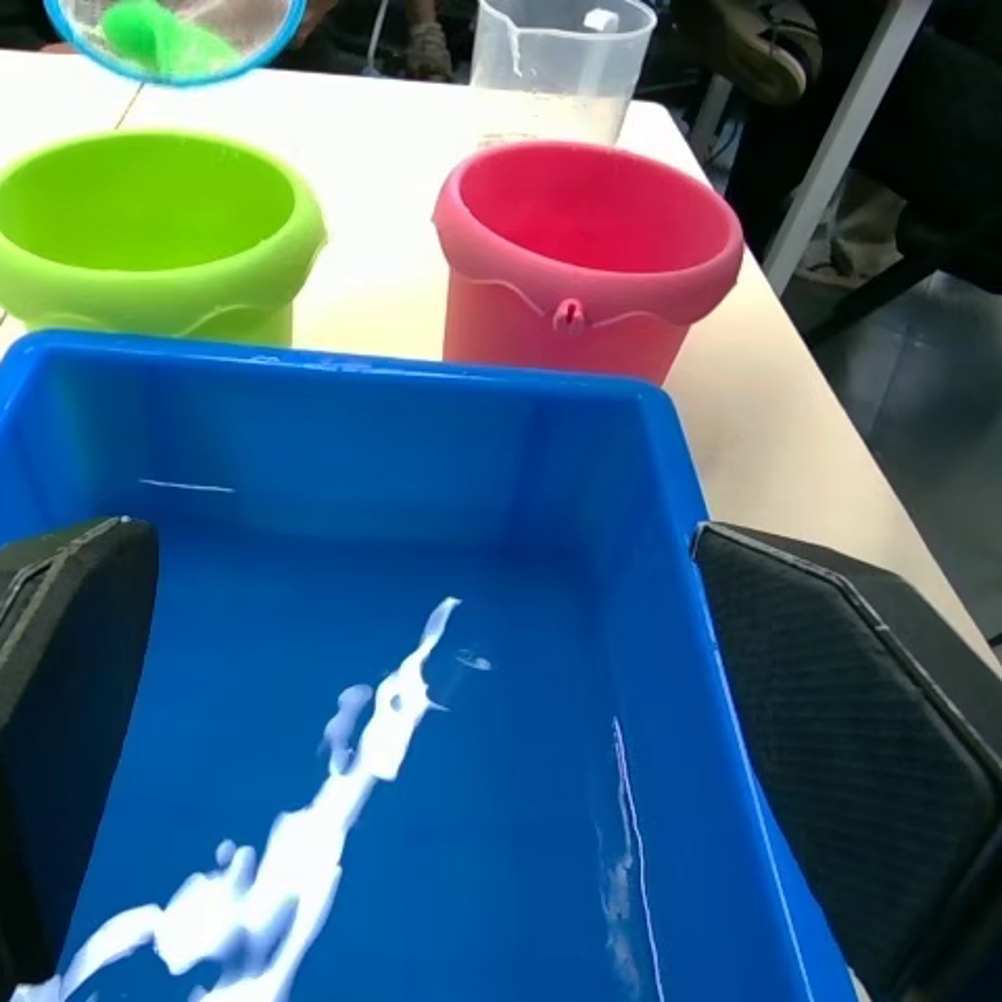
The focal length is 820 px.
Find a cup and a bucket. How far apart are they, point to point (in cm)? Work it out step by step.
Cup: at (556, 72), depth ≈ 43.9 cm
Bucket: at (560, 291), depth ≈ 27.9 cm
Difference in the image plane ≈ 16.3 cm
Depth difference = 43.9 - 27.9 = 16.0 cm
Distance = sqrt(difference in the image plane^2 + depth difference^2) = sqrt(16.3^2 + 16.0^2) = 22.8 cm
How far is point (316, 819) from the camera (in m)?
0.21
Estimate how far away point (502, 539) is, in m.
0.28
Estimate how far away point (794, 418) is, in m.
0.38
